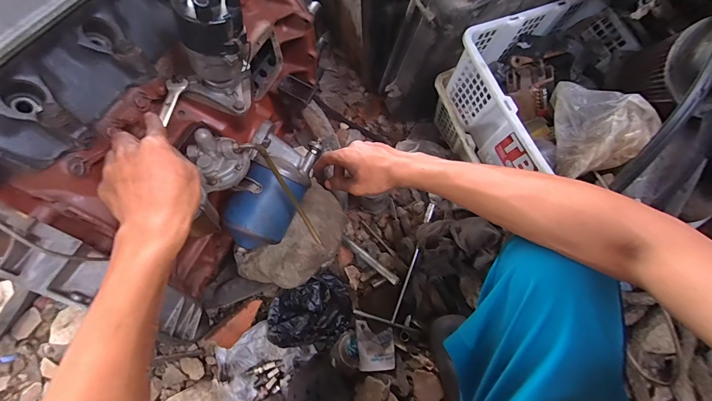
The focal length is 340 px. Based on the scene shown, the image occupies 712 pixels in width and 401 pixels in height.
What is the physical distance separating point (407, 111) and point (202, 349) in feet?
2.39

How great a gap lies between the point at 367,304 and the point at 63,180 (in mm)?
562

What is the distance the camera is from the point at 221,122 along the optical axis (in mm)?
486

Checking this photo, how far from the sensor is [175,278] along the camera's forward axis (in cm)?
56.0

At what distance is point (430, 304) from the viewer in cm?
74.2

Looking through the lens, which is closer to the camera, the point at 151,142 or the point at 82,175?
the point at 151,142

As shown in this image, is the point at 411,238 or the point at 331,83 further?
the point at 331,83

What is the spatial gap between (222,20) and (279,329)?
57.1 centimetres

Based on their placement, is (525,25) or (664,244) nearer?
(664,244)

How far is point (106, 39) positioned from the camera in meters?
0.41

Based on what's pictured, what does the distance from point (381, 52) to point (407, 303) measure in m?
0.59

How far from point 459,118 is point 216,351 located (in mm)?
731

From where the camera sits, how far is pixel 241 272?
69.8 cm

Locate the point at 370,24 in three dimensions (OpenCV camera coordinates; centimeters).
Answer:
(3.1, -39.5, 75.1)

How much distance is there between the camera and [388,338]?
2.373 ft

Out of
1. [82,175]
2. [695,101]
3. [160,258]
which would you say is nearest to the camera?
[160,258]

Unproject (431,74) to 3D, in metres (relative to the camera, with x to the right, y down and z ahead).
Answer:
(0.154, -0.258, 0.687)

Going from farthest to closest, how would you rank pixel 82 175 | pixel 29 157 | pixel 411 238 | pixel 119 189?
pixel 411 238, pixel 82 175, pixel 29 157, pixel 119 189

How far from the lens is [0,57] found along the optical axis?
0.996ft

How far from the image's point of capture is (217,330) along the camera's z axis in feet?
2.36

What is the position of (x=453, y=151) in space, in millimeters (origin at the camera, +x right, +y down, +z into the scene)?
(234, -118, 809)

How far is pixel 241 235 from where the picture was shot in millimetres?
551

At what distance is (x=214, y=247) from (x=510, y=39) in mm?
702
